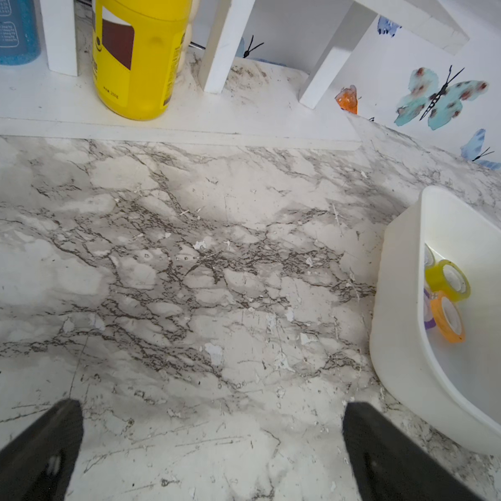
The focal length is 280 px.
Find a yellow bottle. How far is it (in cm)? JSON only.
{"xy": [137, 34], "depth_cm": 20.4}
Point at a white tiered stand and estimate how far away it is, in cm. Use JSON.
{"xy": [240, 101], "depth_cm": 34.5}
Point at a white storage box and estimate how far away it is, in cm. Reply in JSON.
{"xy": [488, 387], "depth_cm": 27.7}
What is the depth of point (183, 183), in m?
0.275
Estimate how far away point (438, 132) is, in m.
0.547
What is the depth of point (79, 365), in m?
0.180
